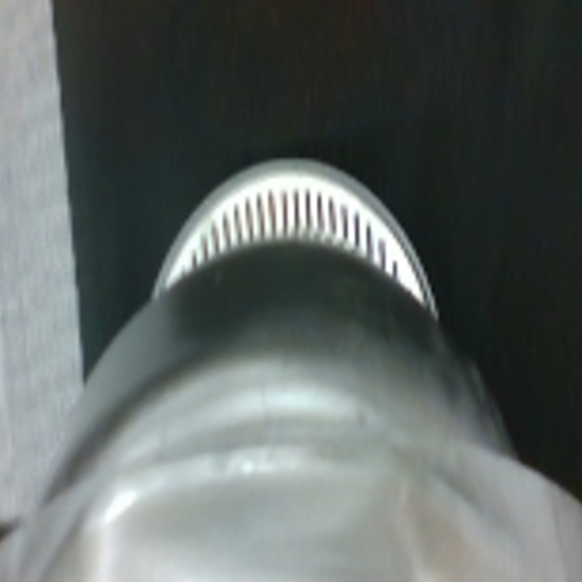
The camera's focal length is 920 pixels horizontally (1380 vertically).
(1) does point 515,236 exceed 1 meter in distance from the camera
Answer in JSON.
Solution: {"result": false}
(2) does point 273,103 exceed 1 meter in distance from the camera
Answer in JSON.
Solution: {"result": false}
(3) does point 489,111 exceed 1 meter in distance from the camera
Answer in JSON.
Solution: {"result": false}
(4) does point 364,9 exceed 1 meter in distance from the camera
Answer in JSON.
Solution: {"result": false}
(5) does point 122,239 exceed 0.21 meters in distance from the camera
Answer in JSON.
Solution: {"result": true}
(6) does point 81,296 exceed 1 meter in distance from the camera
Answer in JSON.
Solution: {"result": false}
